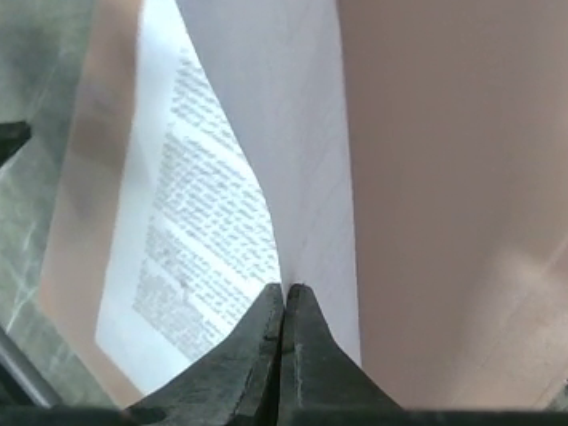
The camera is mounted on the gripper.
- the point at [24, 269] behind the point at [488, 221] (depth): 218 millimeters.
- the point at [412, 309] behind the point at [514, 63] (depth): 36 millimeters.
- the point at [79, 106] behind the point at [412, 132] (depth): 128 millimeters.
